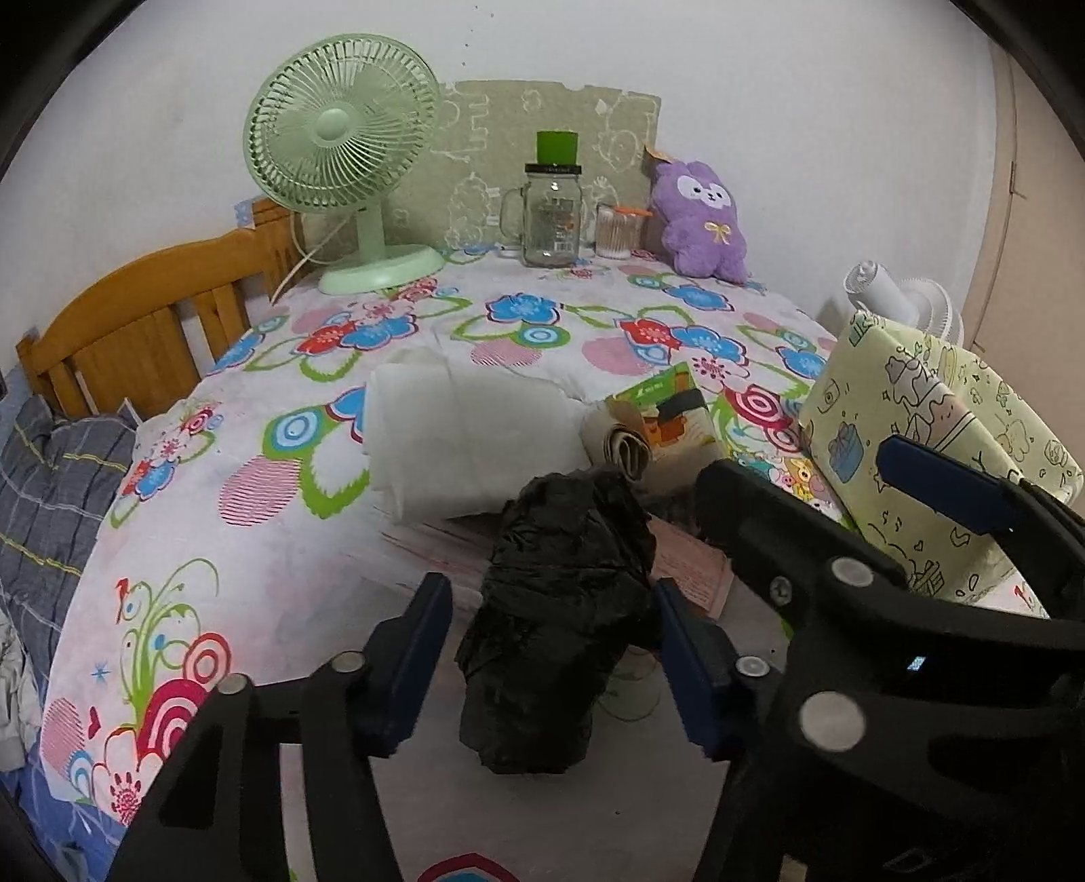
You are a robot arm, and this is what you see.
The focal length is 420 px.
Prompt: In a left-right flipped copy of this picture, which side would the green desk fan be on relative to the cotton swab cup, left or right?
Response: Right

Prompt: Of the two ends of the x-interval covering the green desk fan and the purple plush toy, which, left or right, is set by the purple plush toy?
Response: Right

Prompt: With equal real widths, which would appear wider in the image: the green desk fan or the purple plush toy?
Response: The green desk fan

